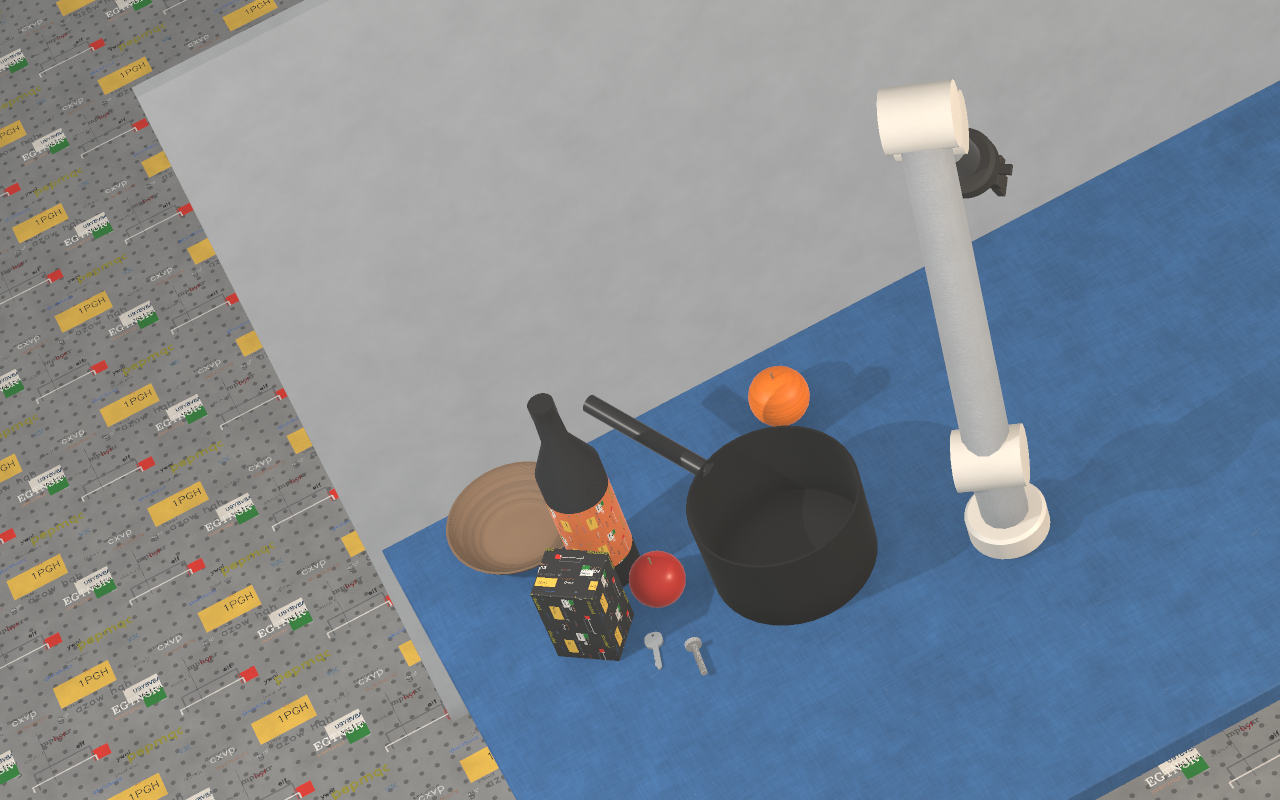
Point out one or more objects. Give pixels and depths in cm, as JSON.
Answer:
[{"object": "pot", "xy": [772, 517], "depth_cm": 418.0}, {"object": "box", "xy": [582, 604], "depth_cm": 403.3}]

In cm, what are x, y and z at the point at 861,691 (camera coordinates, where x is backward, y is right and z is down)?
(-399.8, 24.5, 32.2)

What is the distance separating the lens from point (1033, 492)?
4070mm

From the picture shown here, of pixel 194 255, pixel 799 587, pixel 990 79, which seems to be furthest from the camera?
pixel 194 255

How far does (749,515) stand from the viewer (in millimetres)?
4191

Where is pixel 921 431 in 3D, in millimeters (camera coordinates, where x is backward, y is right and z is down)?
(-4212, 327, 37)

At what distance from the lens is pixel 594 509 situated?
4069 mm

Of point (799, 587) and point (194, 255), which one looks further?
point (194, 255)

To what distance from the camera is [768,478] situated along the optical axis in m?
4.18

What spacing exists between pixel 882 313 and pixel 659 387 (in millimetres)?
583

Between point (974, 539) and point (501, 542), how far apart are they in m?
0.57

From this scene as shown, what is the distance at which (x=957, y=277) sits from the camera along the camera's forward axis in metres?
3.83

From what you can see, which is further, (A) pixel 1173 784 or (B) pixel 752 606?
(A) pixel 1173 784

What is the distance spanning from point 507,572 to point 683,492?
0.23 metres

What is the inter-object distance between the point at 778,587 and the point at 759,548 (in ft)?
0.46

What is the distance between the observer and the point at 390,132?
4367 mm

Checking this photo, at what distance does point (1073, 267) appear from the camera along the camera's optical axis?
169.83 inches

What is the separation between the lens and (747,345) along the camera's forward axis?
4.87 meters
